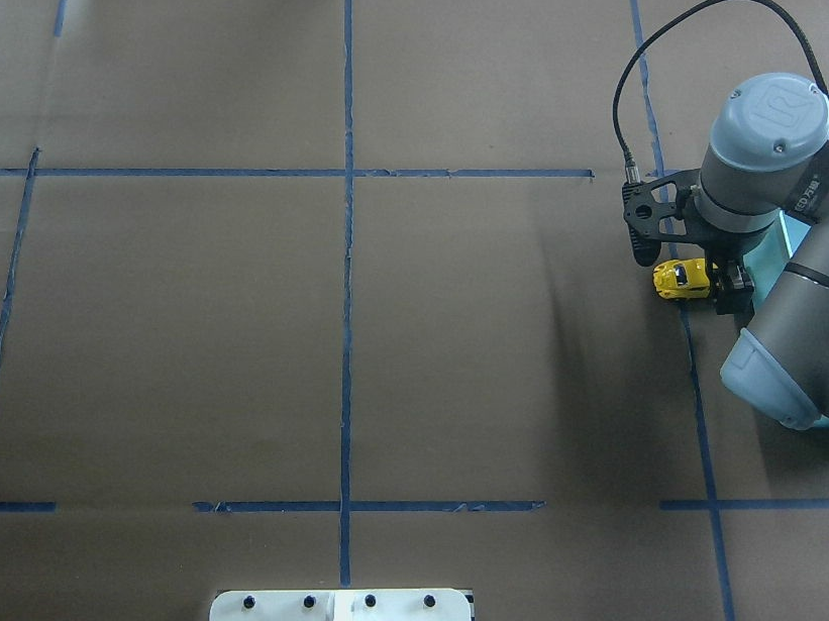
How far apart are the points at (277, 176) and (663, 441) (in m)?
0.551
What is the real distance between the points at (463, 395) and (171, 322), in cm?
34.9
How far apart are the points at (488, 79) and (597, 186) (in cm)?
20.4
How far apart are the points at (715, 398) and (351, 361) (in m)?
0.414
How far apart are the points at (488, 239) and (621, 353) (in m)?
0.204
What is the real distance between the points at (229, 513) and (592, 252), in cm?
51.8
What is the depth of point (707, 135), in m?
0.925
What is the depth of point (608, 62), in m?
0.964
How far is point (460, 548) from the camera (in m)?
0.742
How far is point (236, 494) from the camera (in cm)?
76.2
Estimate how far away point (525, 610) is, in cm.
72.2
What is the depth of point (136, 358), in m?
0.815
